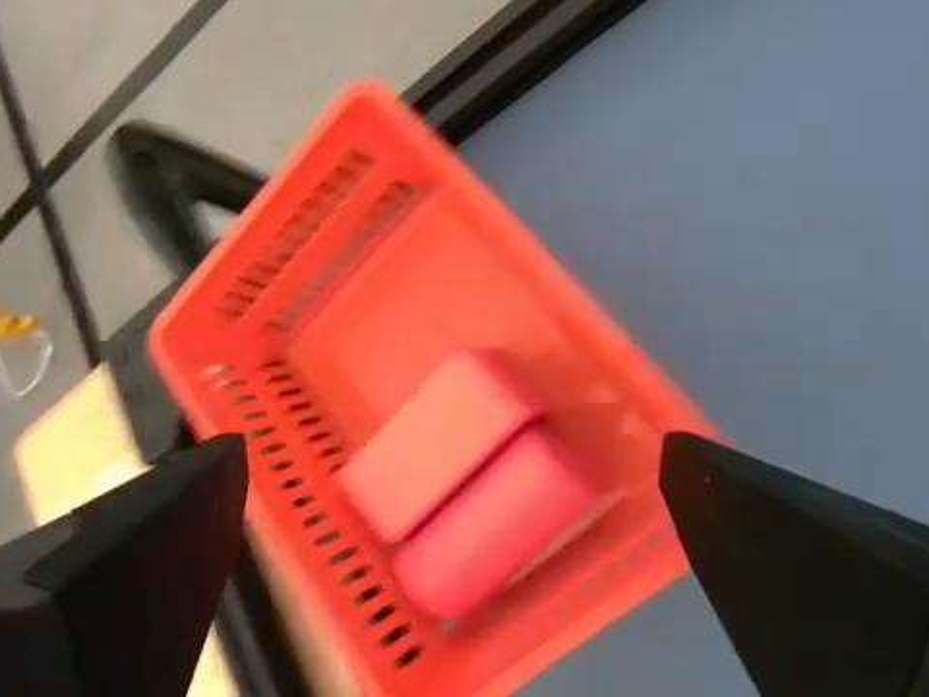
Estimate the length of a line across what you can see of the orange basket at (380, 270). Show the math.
Real size ≈ 15.2 cm
Edges: (232, 230), (603, 628)
Size in pixels = sqrt((603 - 232)^2 + (628 - 230)^2) = 544 px
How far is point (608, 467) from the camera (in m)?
0.195
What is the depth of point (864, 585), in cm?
6.5
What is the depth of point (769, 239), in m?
0.179
